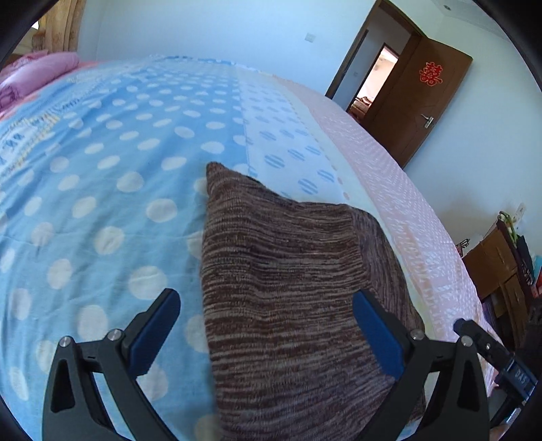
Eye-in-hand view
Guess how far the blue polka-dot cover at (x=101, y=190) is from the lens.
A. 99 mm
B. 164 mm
B
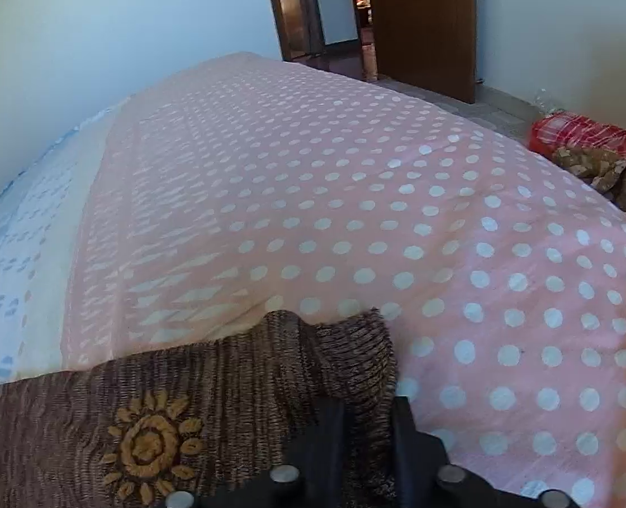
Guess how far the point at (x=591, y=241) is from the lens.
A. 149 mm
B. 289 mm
A
